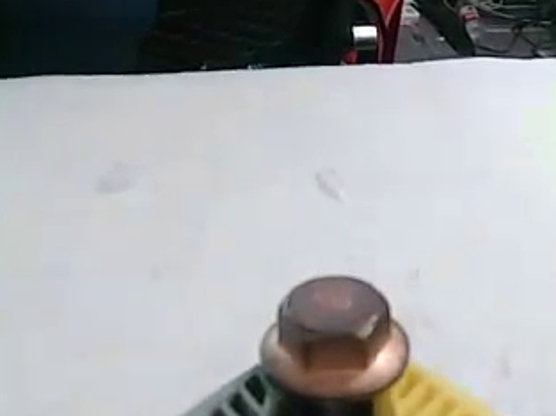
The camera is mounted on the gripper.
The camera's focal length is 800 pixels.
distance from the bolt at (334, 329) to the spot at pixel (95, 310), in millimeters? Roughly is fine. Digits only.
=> 306
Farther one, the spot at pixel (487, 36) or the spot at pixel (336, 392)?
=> spot at pixel (487, 36)
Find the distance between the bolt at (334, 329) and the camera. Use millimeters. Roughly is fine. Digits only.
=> 112
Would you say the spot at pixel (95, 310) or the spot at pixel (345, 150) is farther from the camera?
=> spot at pixel (345, 150)
